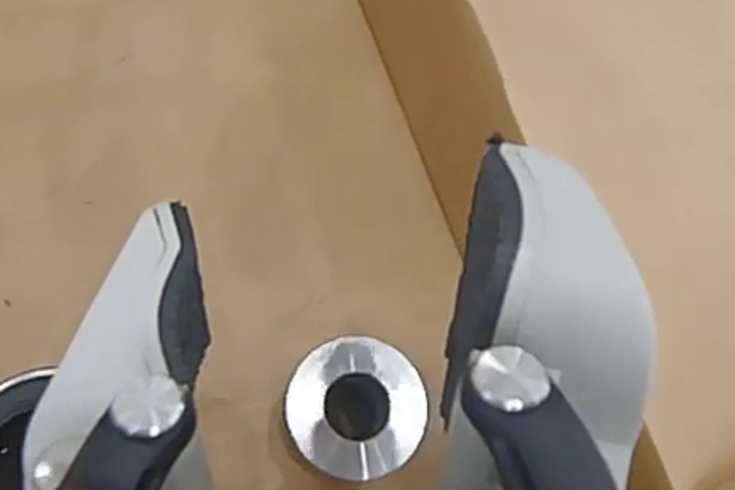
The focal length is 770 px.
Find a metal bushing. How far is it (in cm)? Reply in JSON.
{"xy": [353, 397], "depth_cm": 21.4}
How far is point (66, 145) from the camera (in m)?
0.269
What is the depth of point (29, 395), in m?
0.180
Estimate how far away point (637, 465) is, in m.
0.200
